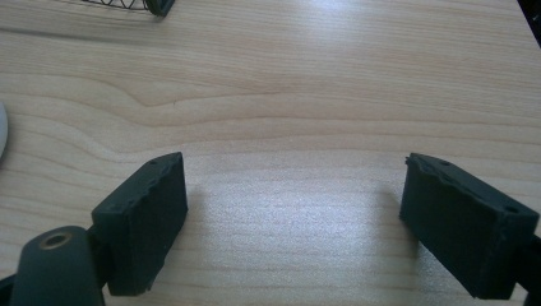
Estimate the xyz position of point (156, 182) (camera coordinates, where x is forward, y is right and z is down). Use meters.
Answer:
(0.072, -0.029, 0.008)

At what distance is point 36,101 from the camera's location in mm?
127

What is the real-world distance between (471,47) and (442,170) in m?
0.109

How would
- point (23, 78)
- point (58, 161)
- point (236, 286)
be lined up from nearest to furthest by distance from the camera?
point (236, 286)
point (58, 161)
point (23, 78)

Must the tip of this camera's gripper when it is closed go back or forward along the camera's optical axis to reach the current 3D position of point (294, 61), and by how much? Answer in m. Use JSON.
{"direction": "forward", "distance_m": 0.027}

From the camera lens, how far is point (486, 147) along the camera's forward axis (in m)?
0.116

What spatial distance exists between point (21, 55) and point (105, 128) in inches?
2.81

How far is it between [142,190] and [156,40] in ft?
0.358

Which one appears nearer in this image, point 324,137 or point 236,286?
point 236,286

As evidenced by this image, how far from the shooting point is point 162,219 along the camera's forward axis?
0.246ft

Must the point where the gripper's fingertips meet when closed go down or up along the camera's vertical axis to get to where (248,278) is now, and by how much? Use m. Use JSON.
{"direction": "down", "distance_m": 0.034}

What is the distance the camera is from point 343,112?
12.4 cm

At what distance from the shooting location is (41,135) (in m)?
0.118

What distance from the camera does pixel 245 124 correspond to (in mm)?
121

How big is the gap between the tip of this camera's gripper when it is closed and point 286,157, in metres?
0.007

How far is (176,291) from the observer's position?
9.0 centimetres

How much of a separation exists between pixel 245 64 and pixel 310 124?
0.153 feet

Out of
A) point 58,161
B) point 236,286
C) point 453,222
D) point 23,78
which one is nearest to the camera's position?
point 453,222

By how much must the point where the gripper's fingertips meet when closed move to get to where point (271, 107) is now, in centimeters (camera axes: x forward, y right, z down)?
(1.3, -0.8, -2.9)

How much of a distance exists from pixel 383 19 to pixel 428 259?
0.418ft

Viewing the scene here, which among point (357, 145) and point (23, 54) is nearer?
point (357, 145)

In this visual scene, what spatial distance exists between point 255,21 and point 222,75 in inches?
1.72

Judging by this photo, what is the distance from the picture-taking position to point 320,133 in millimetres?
119

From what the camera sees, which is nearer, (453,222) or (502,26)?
(453,222)

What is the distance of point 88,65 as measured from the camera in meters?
0.138

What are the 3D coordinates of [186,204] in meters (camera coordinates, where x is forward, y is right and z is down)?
(0.101, -0.030, 0.019)

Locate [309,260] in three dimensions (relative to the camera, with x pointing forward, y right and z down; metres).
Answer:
(0.095, 0.014, 0.037)
